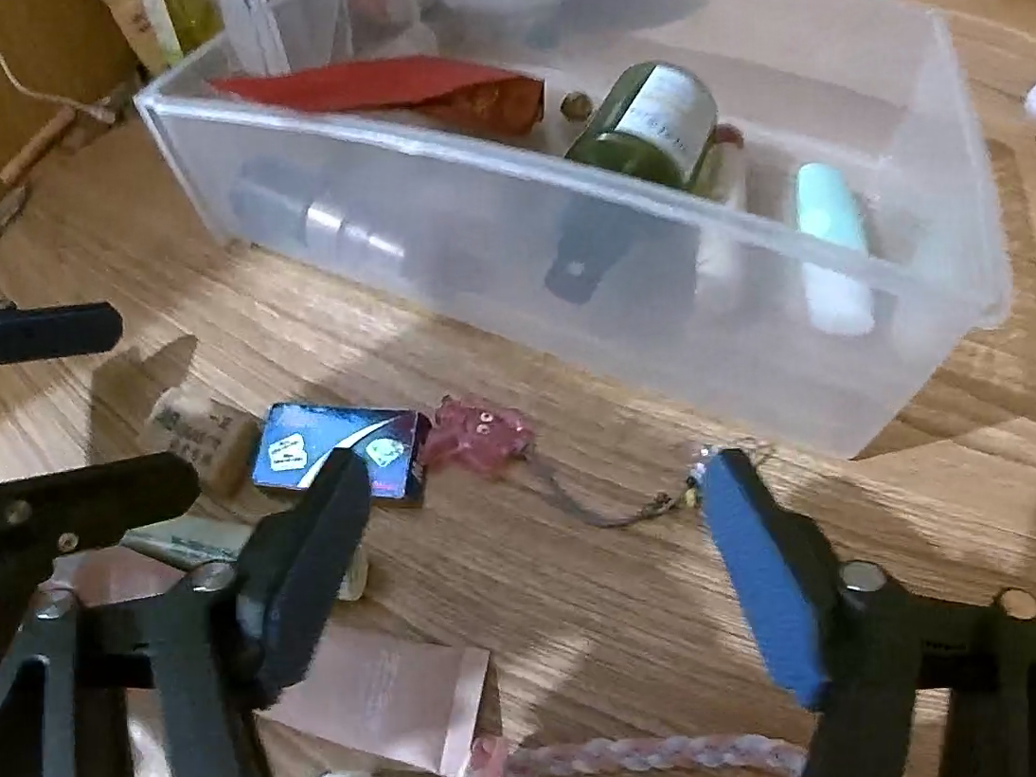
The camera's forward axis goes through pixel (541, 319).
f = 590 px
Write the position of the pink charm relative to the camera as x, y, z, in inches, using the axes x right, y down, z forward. -0.6, 1.3, 6.2
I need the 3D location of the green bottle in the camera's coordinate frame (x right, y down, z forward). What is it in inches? 1.3, -2.2, 6.6
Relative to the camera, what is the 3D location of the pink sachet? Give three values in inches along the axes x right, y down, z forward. -1.2, 3.4, 4.4
